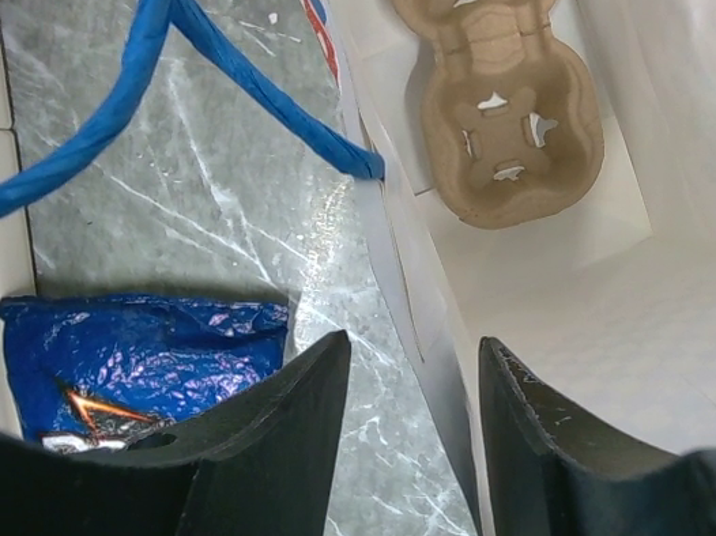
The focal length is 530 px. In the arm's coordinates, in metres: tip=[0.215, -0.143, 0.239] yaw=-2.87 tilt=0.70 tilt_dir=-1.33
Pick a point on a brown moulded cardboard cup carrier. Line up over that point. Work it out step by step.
Brown moulded cardboard cup carrier: at (498, 90)
Going straight down, the gripper lands at: (421, 252)
Offset right in the picture ~ 0.045 m
Offset up in the picture ~ 0.103 m
Picture right, in the arm's axes = (cos(yaw), sin(yaw)) = (cos(-2.87), sin(-2.87)) = (-0.963, -0.268)
Picture up, in the arm's axes = (-sin(yaw), cos(yaw)) = (0.268, -0.963)
Move = offset right * picture right + offset up * picture up = 0.045 * (-0.963, -0.268) + 0.103 * (0.268, -0.963) = (-0.016, -0.111) m
Target = tip + move = (0.215, -0.143) + (-0.016, -0.111) = (0.199, -0.254) m
Distance to move = sqrt((-0.016)**2 + (-0.111)**2) = 0.112 m
Lined up before moving (within 0.02 m)? 0.112 >= 0.02, so no
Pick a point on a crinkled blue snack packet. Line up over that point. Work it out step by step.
Crinkled blue snack packet: at (135, 350)
Going straight down, the gripper lands at: (421, 252)
Offset right in the picture ~ -0.186 m
Offset up in the picture ~ -0.059 m
Picture right, in the arm's axes = (cos(yaw), sin(yaw)) = (cos(-2.87), sin(-2.87)) = (-0.963, -0.268)
Picture up, in the arm's axes = (-sin(yaw), cos(yaw)) = (0.268, -0.963)
Move = offset right * picture right + offset up * picture up = -0.186 * (-0.963, -0.268) + (-0.059) * (0.268, -0.963) = (0.163, 0.107) m
Target = tip + move = (0.215, -0.143) + (0.163, 0.107) = (0.378, -0.036) m
Distance to move = sqrt(0.163**2 + 0.107**2) = 0.195 m
Lined up before moving (within 0.02 m)? 0.195 >= 0.02, so no
